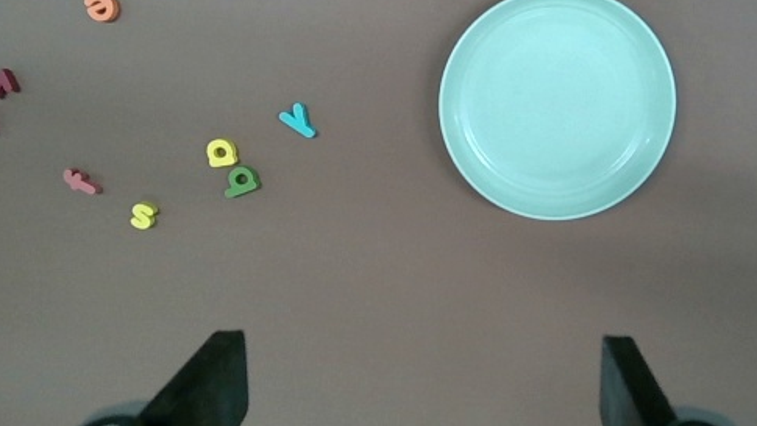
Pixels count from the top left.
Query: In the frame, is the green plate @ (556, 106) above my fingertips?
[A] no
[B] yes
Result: [B]
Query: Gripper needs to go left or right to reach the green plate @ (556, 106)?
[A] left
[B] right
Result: [B]
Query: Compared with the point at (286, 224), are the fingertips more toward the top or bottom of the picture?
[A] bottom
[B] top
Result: [A]
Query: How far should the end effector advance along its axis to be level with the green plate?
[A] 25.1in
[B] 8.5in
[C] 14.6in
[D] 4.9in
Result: [C]
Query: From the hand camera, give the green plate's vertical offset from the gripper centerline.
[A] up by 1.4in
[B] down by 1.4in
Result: [A]
